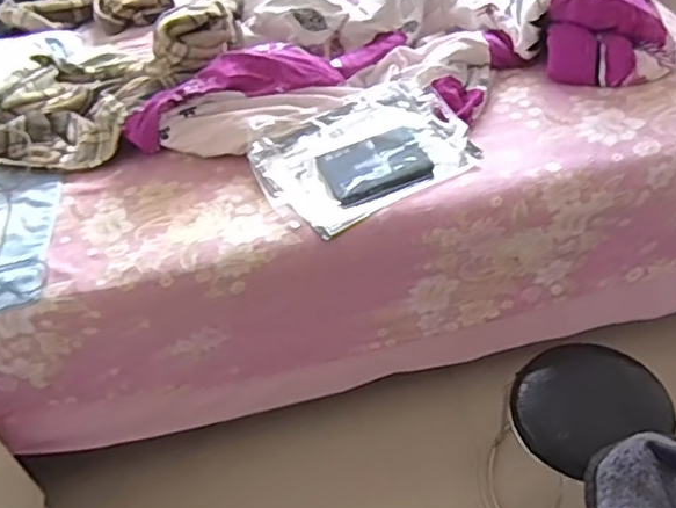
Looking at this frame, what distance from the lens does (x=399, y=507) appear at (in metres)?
1.59

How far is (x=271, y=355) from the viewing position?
56.63 inches

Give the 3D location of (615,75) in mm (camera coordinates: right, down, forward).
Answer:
(608, -391, 1461)

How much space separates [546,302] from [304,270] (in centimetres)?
50.9

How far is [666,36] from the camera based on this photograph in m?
1.44

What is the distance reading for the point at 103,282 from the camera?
4.240 ft

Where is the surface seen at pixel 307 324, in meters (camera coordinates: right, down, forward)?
(-0.059, 0.140, 1.404)

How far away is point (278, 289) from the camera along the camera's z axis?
134.2cm

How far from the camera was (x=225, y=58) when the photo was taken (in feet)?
5.06

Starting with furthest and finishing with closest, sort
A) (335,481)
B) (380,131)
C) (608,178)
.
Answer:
(335,481)
(380,131)
(608,178)

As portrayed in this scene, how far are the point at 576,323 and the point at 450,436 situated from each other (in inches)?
15.36

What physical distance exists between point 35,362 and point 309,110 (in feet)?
2.42

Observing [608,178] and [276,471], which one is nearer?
[608,178]

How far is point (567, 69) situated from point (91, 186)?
1086 mm

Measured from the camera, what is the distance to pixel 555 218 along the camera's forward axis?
1.31 meters

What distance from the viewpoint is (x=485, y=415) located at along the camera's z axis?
158.0 centimetres

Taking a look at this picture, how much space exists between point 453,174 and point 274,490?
0.80 meters

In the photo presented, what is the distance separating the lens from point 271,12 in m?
1.67

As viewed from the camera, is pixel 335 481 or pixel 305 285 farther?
pixel 335 481

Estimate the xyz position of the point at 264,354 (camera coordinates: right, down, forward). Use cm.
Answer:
(-14.7, 20.3, 143.2)

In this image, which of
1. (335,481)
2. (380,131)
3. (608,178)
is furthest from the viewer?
(335,481)

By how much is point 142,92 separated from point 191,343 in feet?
1.95

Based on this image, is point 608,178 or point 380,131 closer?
point 608,178
